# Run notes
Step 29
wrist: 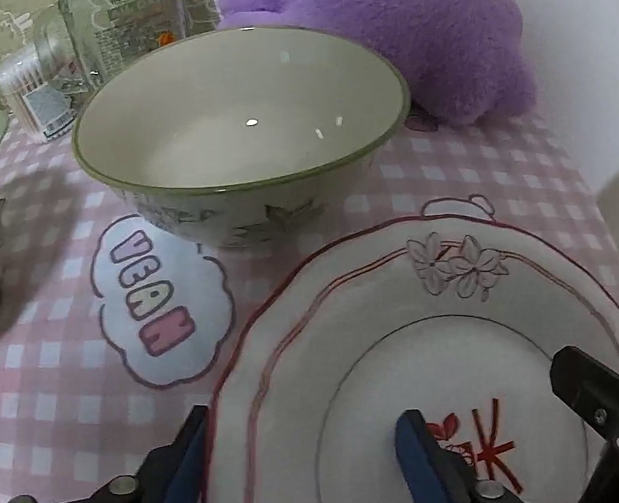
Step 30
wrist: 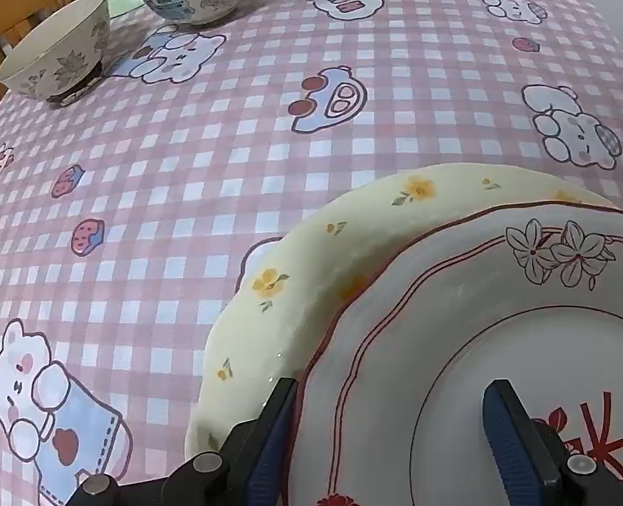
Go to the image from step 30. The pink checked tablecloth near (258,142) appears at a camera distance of 9.0 inches.
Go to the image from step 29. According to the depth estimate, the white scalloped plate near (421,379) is 4.9 inches from the camera.
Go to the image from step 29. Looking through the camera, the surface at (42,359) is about 5.2 inches away.
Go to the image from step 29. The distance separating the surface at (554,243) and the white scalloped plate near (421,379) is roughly 4.7 inches.
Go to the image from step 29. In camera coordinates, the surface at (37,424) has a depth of 4.5 inches.
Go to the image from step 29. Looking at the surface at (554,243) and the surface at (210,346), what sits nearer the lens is the surface at (210,346).
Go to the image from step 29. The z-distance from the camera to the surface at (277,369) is 4.1 inches.
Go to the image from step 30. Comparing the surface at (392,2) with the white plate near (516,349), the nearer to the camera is the white plate near (516,349).
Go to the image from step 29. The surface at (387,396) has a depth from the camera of 4.8 inches.
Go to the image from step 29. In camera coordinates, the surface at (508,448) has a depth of 4.3 inches.
